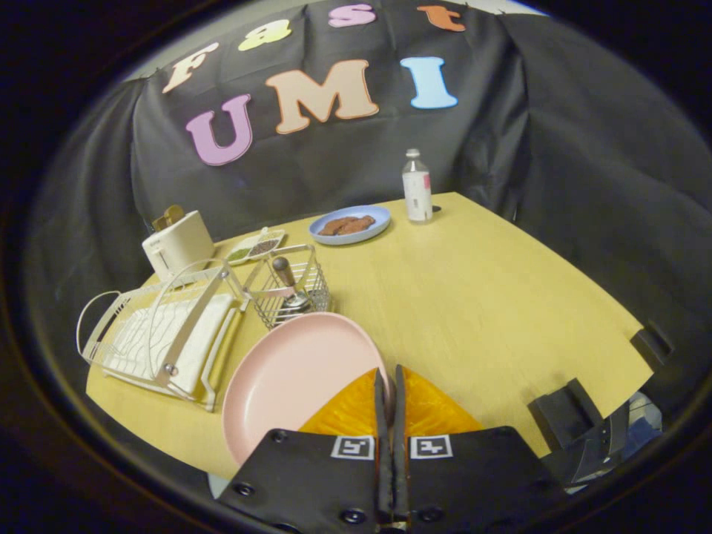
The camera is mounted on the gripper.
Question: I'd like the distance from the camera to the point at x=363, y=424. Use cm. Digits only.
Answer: 8

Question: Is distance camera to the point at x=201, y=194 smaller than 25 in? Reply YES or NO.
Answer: NO

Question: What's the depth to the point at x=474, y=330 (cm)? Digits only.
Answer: 27

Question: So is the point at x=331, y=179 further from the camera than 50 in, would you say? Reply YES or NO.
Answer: NO

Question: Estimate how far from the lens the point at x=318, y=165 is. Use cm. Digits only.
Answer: 79

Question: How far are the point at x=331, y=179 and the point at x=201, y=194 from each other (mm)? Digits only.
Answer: 552

